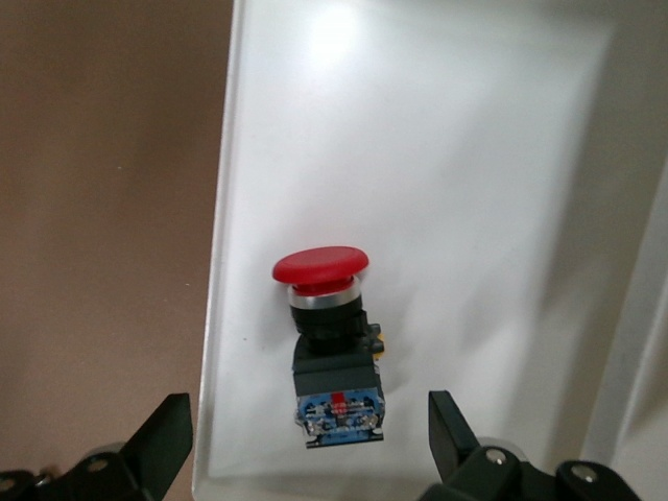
Which object has the greater depth, the spot at <554, 181> or the spot at <167, 420>?
=> the spot at <554, 181>
depth of the spot at <447, 203>
=> about 18.8 cm
Between the spot at <92, 415> and the spot at <531, 62>, which is further from where the shot was taken?
=> the spot at <92, 415>
Camera distance of the spot at <56, 89>?
=> about 32.0 cm
Find the distance between the spot at <357, 362> and the camera.
=> about 16.6 cm
Please determine how far apart the spot at <357, 362> and the spot at <56, 89> are.
=> about 33.0 cm
